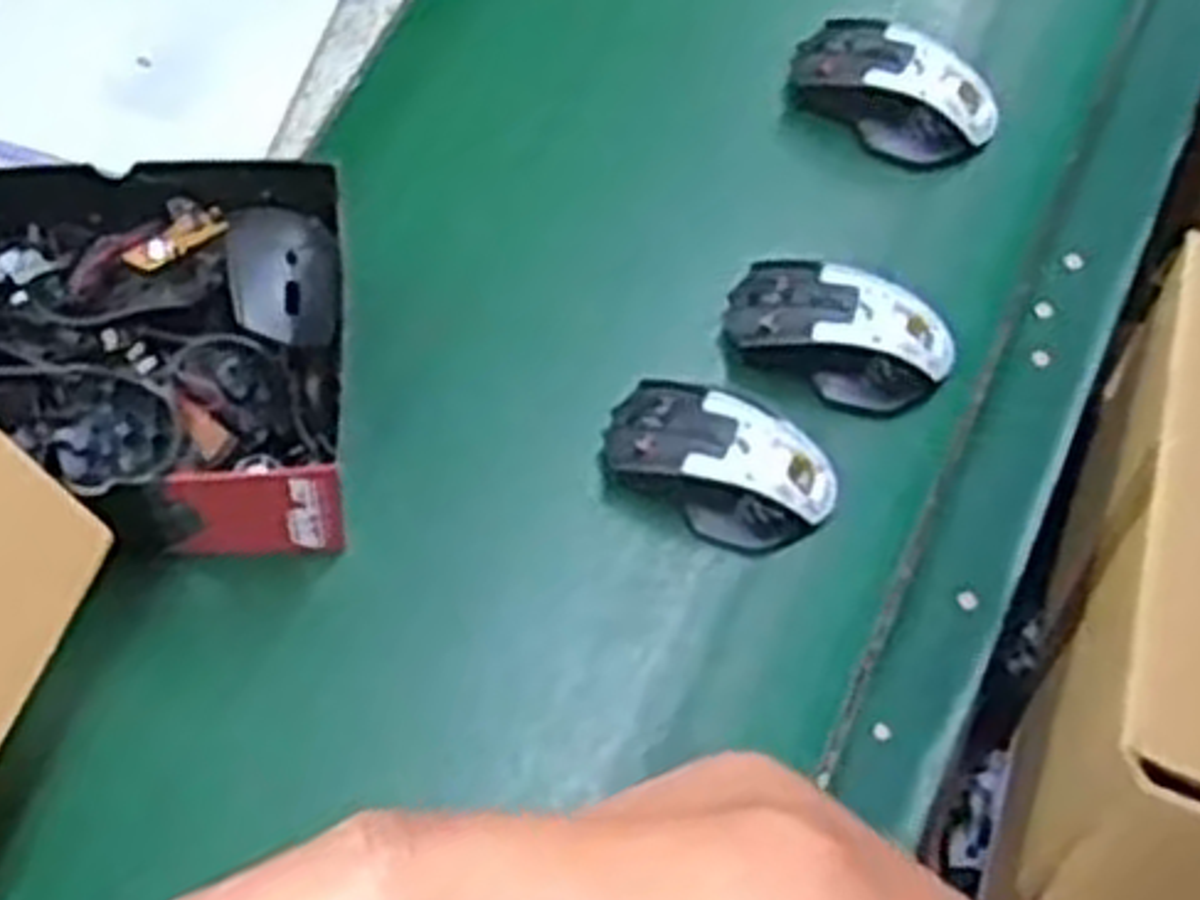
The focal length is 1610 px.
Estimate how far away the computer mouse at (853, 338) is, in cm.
86.3
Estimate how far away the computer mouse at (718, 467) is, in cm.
83.3
